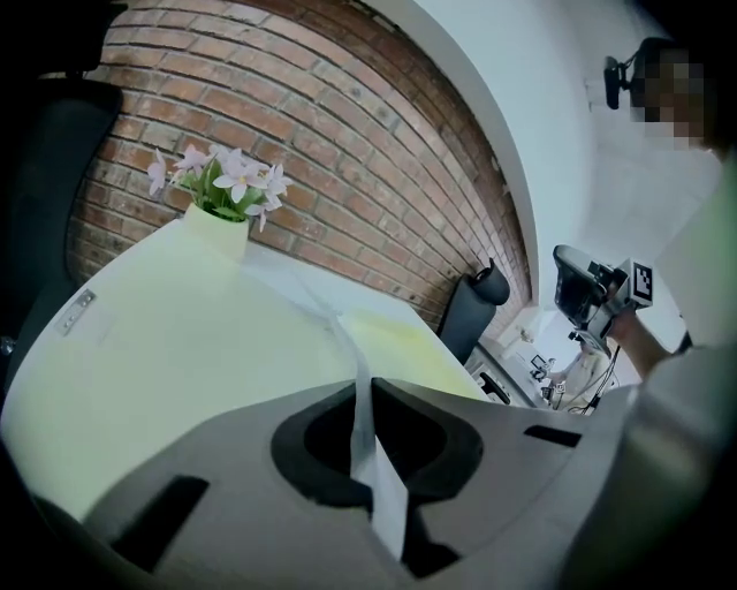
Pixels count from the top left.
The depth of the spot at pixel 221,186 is 0.167 meters.
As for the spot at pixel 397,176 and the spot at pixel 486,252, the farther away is the spot at pixel 486,252.
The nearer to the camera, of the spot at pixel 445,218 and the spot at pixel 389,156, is the spot at pixel 389,156.
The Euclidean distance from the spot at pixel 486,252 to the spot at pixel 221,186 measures 1.030 meters.
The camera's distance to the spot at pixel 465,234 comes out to 0.660 meters.
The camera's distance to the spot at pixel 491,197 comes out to 0.598 meters.
